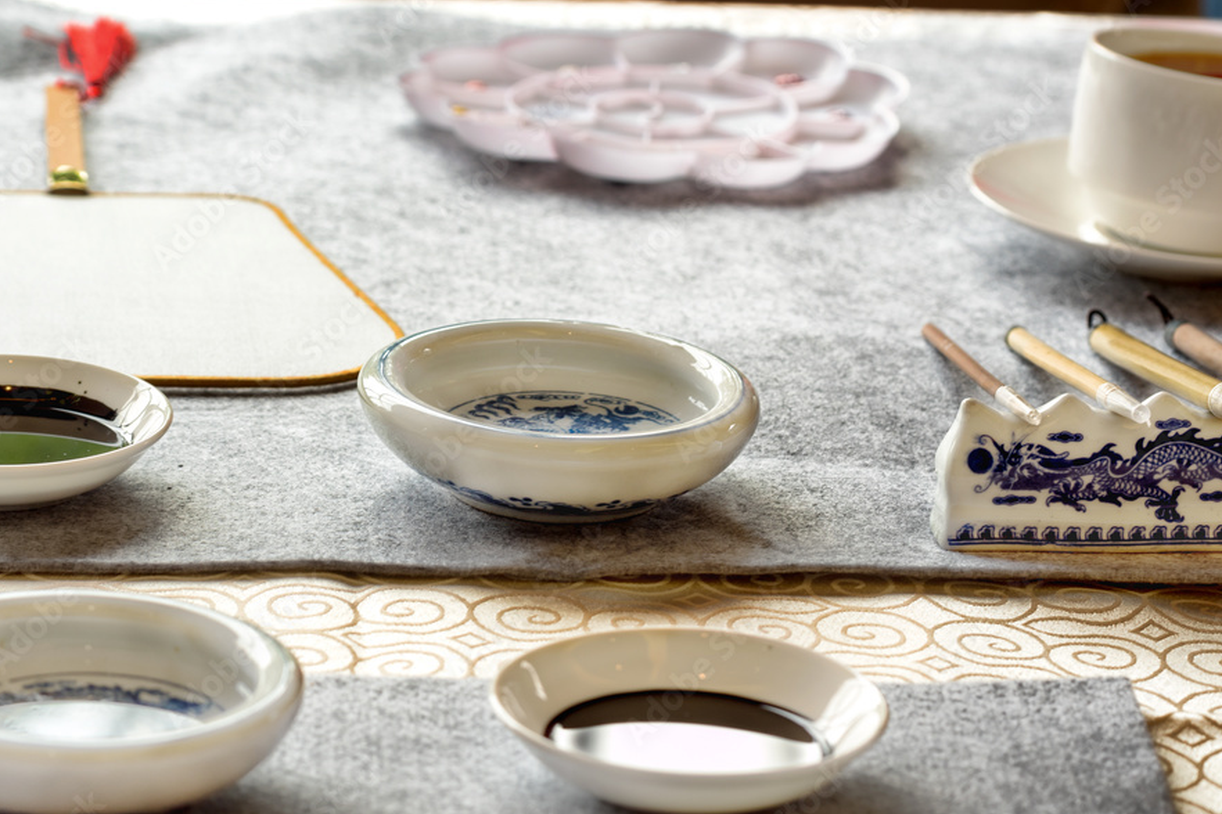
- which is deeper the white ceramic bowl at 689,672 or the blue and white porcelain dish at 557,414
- The blue and white porcelain dish.
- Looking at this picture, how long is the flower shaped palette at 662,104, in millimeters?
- About 203 millimeters.
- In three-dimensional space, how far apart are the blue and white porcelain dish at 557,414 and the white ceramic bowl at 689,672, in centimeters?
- About 12.8 centimeters.
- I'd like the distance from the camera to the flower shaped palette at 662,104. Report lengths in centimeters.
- About 90.5 centimeters.
